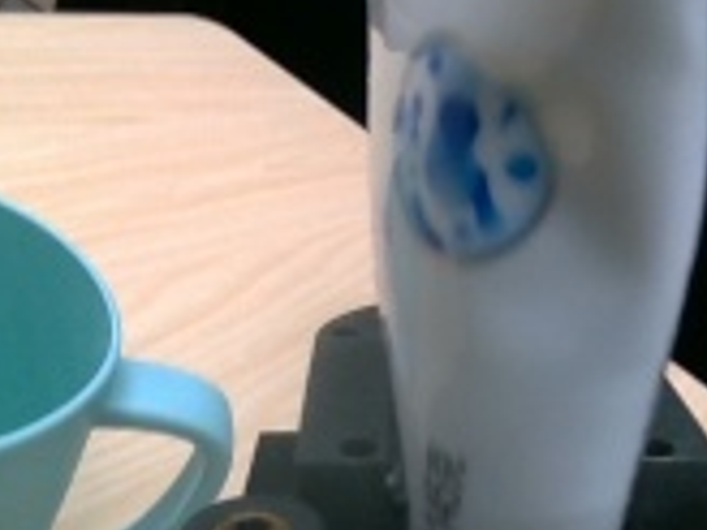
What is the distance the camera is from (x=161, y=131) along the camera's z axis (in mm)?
490

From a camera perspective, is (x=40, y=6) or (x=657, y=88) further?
(x=40, y=6)

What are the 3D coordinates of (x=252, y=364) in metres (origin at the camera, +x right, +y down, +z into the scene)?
(-0.039, 0.038, 0.360)

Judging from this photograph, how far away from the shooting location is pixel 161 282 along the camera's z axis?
1.254 feet

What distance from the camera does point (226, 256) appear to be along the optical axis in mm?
416

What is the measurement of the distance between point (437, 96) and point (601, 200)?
0.043 ft

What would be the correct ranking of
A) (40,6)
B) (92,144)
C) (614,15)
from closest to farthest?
(614,15)
(92,144)
(40,6)

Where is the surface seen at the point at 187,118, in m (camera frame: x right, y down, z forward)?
(-0.089, -0.078, 0.513)

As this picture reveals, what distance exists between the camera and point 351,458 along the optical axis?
8.2cm

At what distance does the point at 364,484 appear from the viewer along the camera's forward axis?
0.266ft

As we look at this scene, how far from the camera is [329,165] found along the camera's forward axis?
53.1 centimetres

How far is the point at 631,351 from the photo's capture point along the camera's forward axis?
0.067 metres

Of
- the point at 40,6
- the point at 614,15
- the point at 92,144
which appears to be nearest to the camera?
the point at 614,15

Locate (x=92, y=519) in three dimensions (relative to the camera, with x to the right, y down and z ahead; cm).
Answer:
(-7.6, 7.4, 27.1)

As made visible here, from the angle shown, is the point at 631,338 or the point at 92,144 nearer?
the point at 631,338

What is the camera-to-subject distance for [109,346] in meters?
0.182

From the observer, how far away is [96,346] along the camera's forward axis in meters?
0.192

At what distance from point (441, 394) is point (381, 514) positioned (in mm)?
16

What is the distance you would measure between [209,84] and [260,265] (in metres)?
0.183

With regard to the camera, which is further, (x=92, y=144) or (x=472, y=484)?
(x=92, y=144)

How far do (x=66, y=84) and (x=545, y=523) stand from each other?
46.6 cm

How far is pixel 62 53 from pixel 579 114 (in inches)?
19.80

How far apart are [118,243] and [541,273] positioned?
34.8 centimetres
